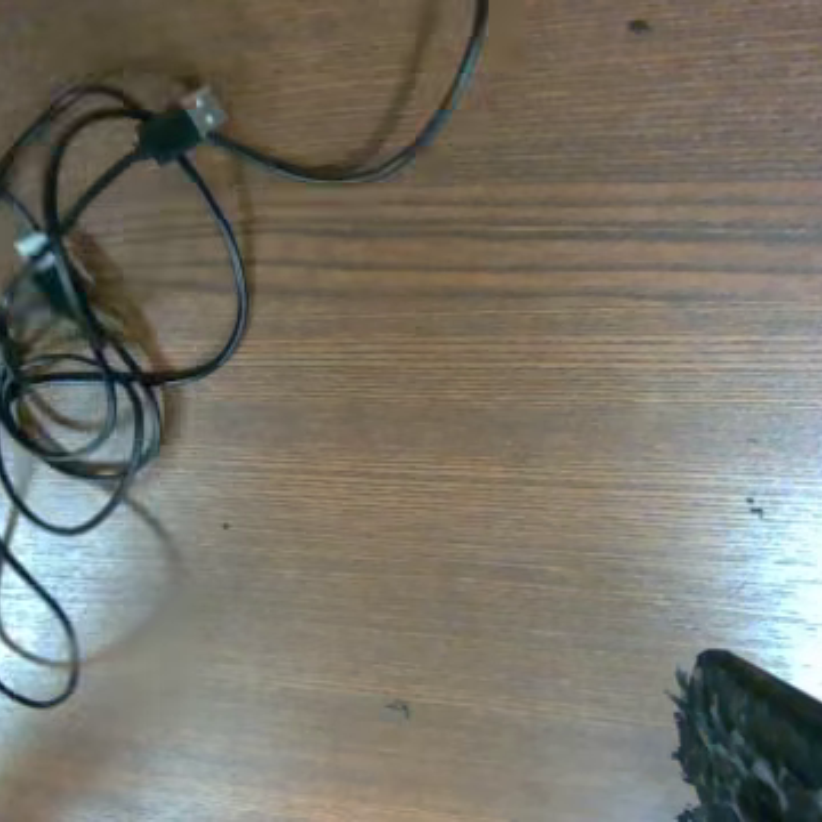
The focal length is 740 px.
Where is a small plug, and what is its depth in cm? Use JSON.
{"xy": [176, 129], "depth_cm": 25.2}
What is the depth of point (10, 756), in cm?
38.7
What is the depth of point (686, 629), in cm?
27.7
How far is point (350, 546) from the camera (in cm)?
29.9
